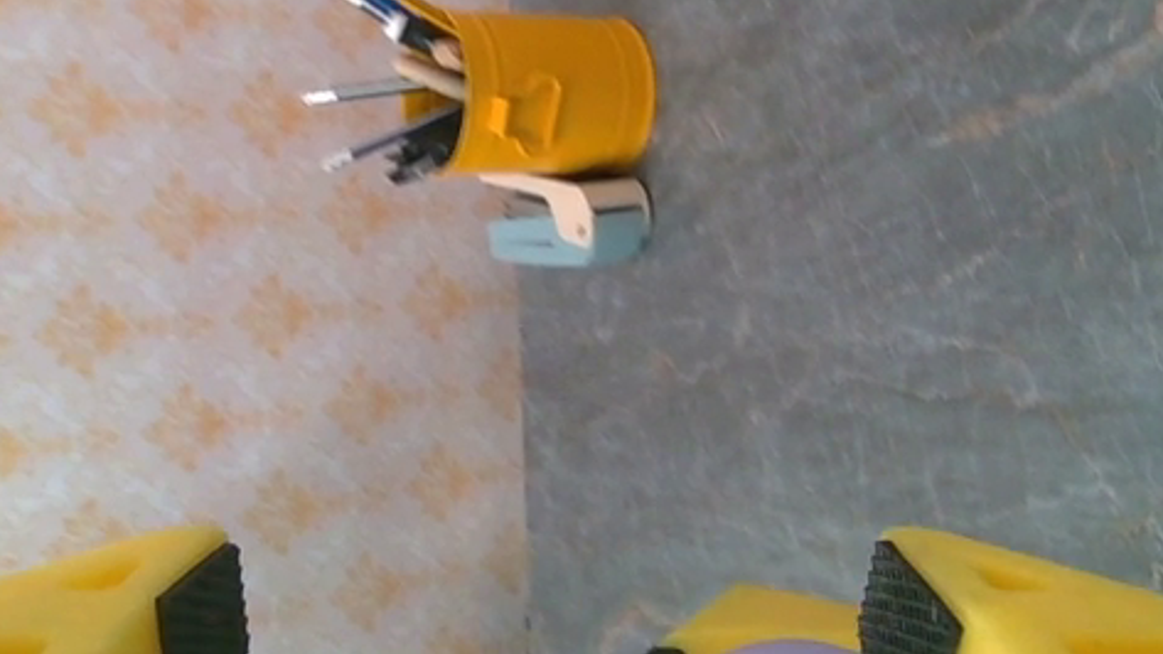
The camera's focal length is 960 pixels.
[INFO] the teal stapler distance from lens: 0.552 metres
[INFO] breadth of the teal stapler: 0.052 metres
